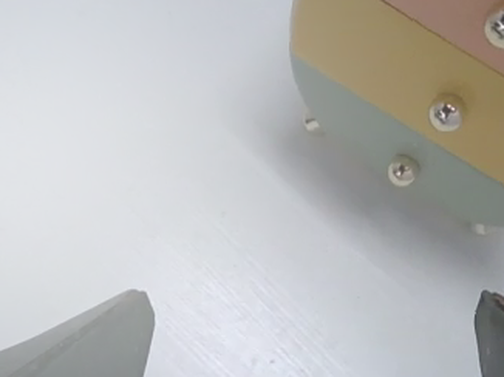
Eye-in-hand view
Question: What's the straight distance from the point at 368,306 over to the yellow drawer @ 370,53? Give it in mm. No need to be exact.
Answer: about 184 millimeters

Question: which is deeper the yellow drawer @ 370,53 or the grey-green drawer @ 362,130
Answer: the grey-green drawer

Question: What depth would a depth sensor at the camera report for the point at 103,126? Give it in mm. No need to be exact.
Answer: about 486 millimeters

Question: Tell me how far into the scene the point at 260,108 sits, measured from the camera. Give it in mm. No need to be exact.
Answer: about 507 millimeters

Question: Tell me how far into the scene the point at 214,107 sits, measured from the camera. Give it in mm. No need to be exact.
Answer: about 503 millimeters

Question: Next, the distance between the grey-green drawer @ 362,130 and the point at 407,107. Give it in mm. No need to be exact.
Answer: about 50 millimeters

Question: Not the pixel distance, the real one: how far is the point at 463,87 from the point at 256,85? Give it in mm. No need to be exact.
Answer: about 211 millimeters

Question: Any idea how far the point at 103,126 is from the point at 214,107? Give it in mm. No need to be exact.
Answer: about 86 millimeters

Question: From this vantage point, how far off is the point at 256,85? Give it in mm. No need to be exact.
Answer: about 516 millimeters

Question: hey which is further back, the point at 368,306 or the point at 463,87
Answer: the point at 368,306

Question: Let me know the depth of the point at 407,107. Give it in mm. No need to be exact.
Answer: about 381 millimeters

